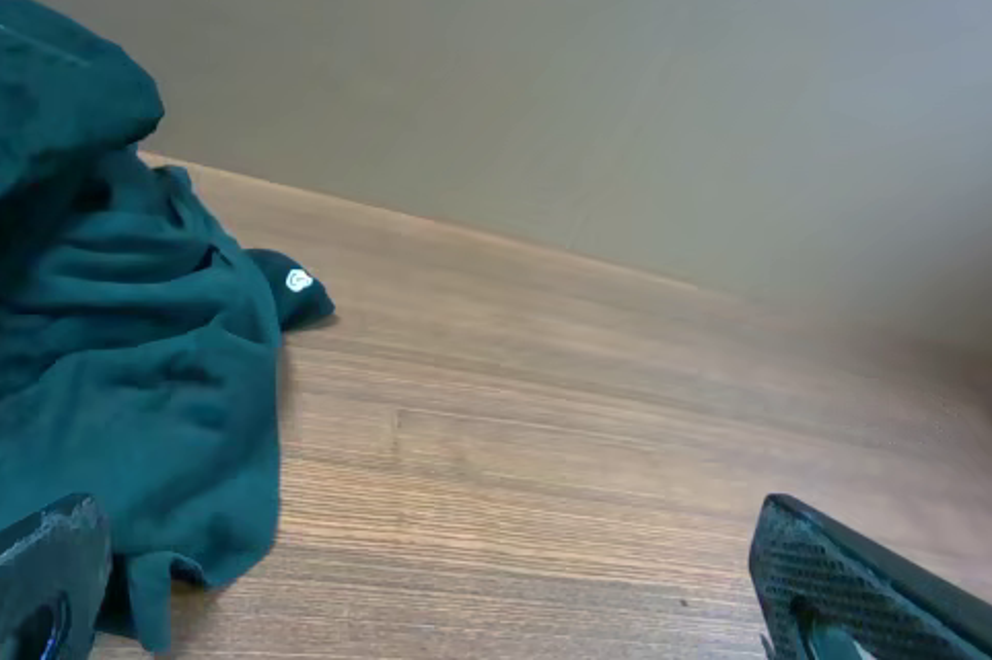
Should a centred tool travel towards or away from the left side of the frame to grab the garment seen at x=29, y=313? towards
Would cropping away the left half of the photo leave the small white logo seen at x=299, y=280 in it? no
